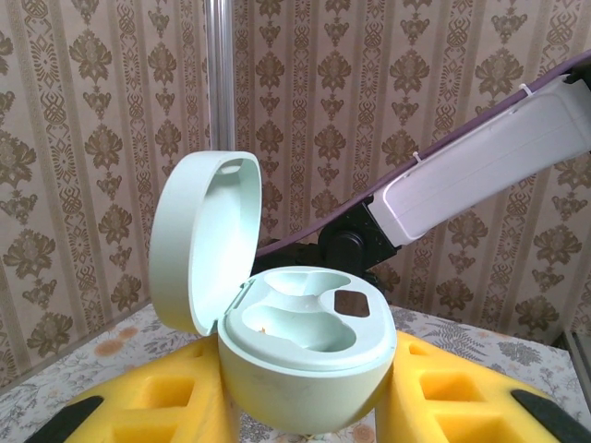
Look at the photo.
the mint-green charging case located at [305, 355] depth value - 6.9 centimeters
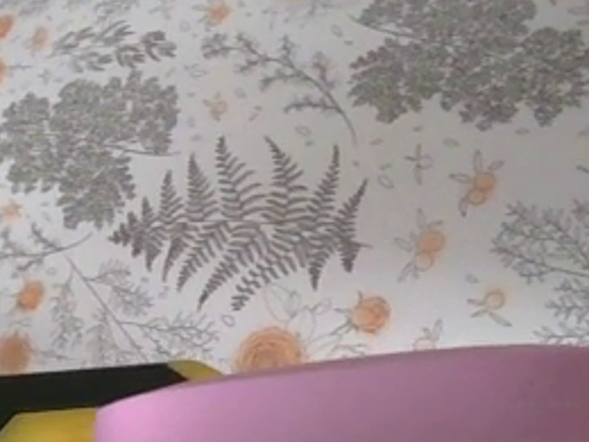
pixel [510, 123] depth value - 44.0 centimeters
